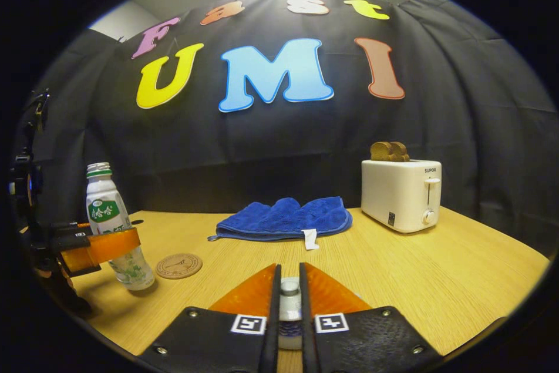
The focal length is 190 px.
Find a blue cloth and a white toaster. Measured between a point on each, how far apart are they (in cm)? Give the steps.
Blue cloth: pixel (263, 222), depth ≈ 37.7 cm
White toaster: pixel (399, 182), depth ≈ 31.6 cm
Offset across the image ≈ 27.9 cm
Depth offset = 37.7 − 31.6 = 6.1 cm
Straight-line distance = √(offset across the image² + depth offset²) = √(27.9² + 6.1²) = 28.6 cm
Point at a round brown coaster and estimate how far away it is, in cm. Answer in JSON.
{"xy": [180, 265], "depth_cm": 24.8}
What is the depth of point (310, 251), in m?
0.300
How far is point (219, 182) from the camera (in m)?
0.574
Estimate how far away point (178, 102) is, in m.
0.536
